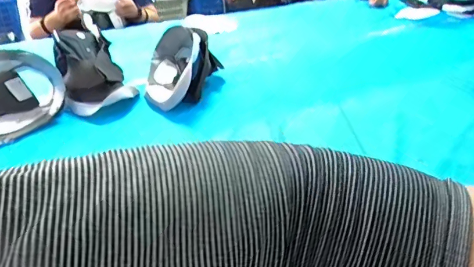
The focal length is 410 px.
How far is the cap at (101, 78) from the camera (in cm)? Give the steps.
Edge pixels: (56, 31), (91, 115)
True size ≈ 20.1 cm
Apparent size = sqrt((91 - 56)^2 + (115 - 31)^2) = 91 px
Depth = focal length * true size / apparent size = 410 * 20.1 / 91 = 90.6 cm
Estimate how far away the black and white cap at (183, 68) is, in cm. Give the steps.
Edge pixels: (174, 25), (174, 108)
True size ≈ 18.7 cm
Apparent size = 108 - 25 = 83 px
Depth = focal length * true size / apparent size = 410 * 18.7 / 83 = 92.4 cm
